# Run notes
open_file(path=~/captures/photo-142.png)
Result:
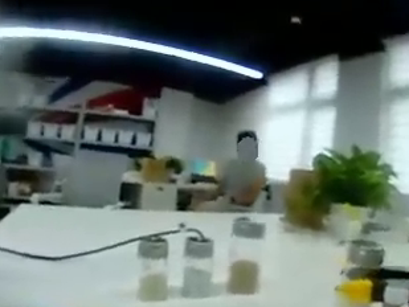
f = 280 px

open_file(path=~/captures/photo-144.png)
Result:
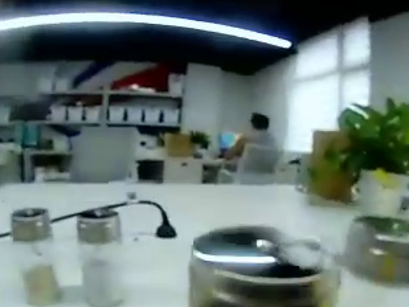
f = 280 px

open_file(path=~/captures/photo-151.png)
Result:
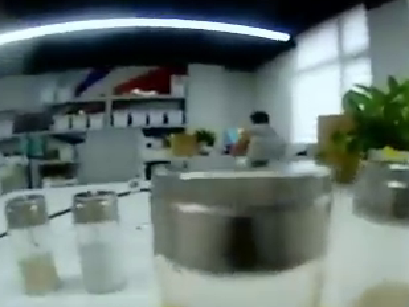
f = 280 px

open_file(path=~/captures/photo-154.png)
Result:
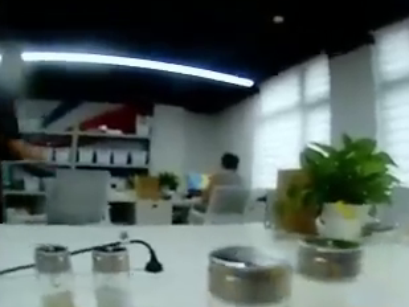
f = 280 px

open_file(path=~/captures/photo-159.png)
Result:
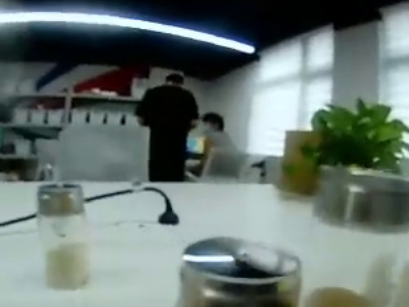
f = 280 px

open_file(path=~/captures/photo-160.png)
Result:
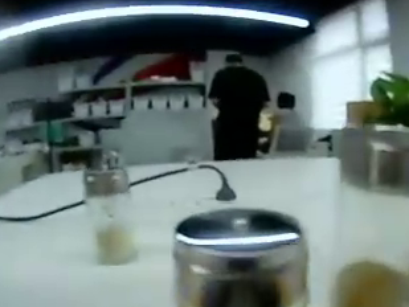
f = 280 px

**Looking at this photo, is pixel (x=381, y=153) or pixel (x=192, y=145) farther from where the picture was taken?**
pixel (x=192, y=145)

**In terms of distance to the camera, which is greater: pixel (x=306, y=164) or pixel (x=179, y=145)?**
pixel (x=179, y=145)

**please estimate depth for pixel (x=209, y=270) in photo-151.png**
around 0.06 metres

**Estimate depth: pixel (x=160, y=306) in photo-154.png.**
around 0.33 metres

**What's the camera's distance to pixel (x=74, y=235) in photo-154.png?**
around 0.81 metres

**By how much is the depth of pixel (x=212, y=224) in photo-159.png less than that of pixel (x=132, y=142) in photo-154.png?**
4.65 metres

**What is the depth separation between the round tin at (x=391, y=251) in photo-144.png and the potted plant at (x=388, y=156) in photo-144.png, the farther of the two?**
around 0.58 metres

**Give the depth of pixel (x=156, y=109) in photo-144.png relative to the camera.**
around 5.00 metres

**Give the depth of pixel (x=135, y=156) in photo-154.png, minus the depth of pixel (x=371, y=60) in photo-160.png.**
2.35 metres

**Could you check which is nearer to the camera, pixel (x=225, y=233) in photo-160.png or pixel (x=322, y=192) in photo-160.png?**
pixel (x=225, y=233) in photo-160.png

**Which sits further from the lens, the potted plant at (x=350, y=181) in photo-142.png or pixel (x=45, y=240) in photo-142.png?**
the potted plant at (x=350, y=181) in photo-142.png

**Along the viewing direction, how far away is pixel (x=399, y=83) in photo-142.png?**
around 2.28 metres

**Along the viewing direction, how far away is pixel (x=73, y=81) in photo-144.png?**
around 4.78 metres

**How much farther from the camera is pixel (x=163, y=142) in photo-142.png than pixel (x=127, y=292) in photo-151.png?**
5.06 metres

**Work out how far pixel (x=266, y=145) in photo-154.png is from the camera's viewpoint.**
around 4.20 metres

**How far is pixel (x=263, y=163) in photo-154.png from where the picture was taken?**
around 4.23 metres

